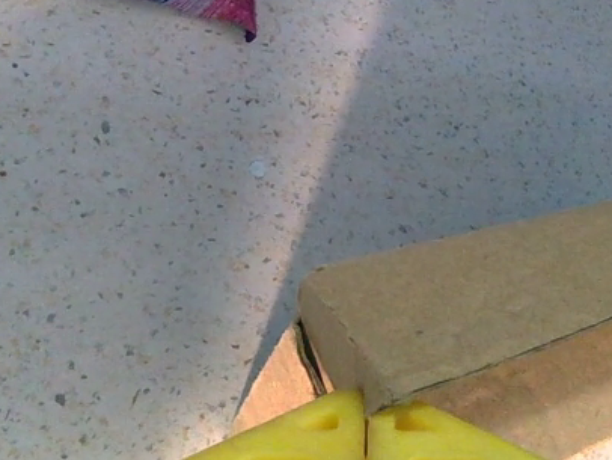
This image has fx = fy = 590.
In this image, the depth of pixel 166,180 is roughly 24.6 cm.
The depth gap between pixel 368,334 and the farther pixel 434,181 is 18.7 cm.
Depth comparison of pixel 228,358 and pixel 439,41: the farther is pixel 439,41.
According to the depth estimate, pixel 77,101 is 24.3 cm from the camera.
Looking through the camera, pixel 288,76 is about 27.6 cm away.
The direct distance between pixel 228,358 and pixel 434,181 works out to 13.0 cm.
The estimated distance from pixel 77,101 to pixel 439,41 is 18.5 cm.
